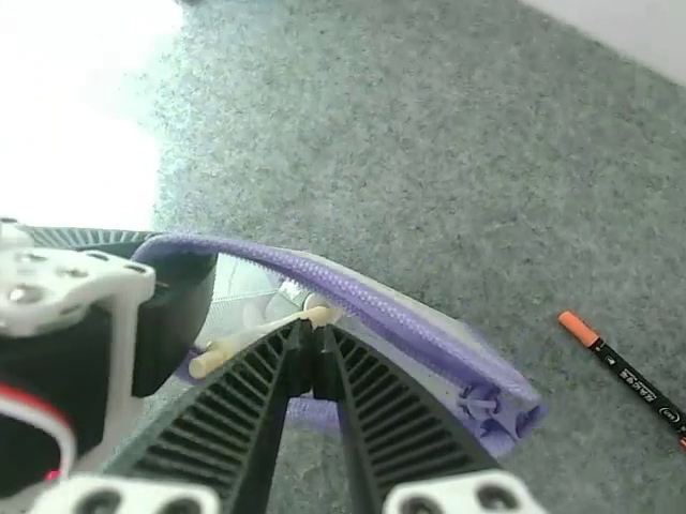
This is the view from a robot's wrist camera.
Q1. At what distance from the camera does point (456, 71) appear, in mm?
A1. 395 mm.

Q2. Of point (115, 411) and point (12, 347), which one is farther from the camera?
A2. Point (115, 411).

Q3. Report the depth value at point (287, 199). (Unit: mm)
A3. 364 mm.

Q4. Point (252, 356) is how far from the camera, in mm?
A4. 113 mm.

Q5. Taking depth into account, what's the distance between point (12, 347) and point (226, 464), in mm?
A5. 42 mm.

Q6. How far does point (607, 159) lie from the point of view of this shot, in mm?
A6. 363 mm.

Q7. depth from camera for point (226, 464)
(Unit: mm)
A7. 82 mm.

